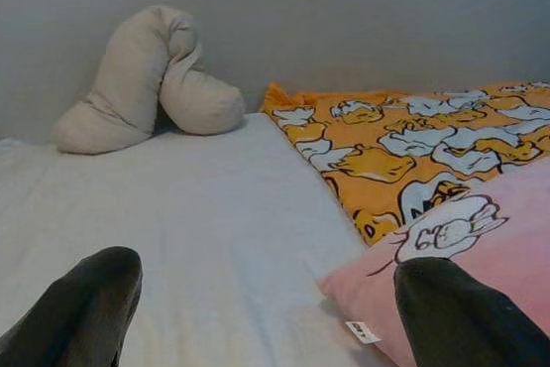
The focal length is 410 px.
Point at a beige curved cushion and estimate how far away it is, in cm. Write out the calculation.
Location: (150, 80)
Edge pixels: (132, 17), (151, 134)
Apparent span = √((151 - 132)² + (134 - 17)²) = 119 px
Actual span ≈ 26.5 cm
Distance from the camera = focal length × actual span / apparent span = 410 × 26.5 / 119 = 91.3 cm
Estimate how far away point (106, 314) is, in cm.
8.0
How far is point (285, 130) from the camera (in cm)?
93.1
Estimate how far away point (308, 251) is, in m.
0.495
